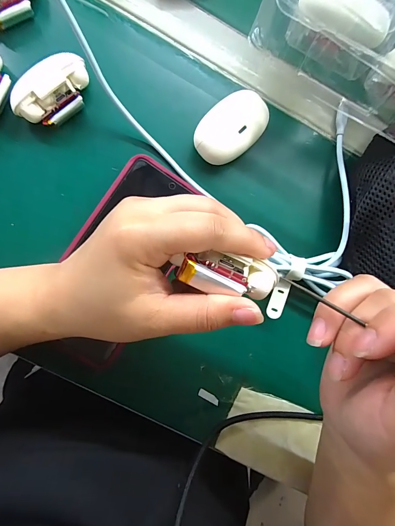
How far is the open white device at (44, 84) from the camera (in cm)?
24.1
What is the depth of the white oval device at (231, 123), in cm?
25.8
